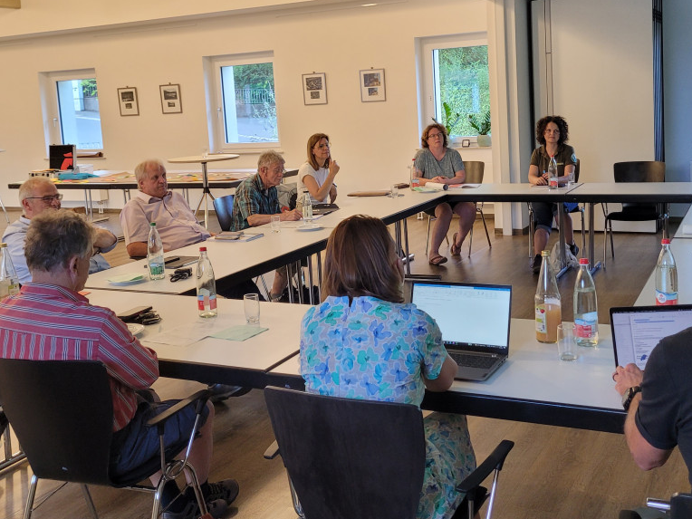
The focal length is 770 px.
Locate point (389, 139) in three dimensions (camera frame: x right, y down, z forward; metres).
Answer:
(0.52, -1.44, 9.23)

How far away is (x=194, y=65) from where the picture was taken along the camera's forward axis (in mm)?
10241

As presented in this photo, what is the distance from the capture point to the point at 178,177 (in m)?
9.38

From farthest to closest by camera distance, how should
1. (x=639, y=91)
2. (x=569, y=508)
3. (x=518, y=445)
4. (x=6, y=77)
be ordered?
(x=6, y=77) → (x=639, y=91) → (x=518, y=445) → (x=569, y=508)

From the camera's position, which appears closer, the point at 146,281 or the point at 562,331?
the point at 562,331

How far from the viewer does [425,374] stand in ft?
6.37

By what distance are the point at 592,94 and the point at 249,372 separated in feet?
19.8

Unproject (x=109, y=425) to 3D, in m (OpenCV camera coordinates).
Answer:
(-0.63, 0.44, 2.14)

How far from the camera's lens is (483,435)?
11.1 feet

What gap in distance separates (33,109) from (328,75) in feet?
16.3

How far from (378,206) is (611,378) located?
3.48 metres

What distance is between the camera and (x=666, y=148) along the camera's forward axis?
25.9 feet

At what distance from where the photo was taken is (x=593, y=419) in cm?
188

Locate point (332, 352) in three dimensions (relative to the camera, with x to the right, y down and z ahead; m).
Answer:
(-0.03, 0.22, 1.87)

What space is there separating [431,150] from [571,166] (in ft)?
4.08

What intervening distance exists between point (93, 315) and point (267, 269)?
160 centimetres

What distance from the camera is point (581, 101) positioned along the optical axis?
746 cm

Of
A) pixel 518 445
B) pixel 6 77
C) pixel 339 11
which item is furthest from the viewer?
pixel 6 77

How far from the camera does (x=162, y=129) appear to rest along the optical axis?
1074cm

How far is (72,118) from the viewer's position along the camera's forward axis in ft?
38.3

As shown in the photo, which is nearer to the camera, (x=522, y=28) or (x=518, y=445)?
(x=518, y=445)

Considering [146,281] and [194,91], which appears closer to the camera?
[146,281]

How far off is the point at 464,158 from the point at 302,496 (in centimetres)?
739
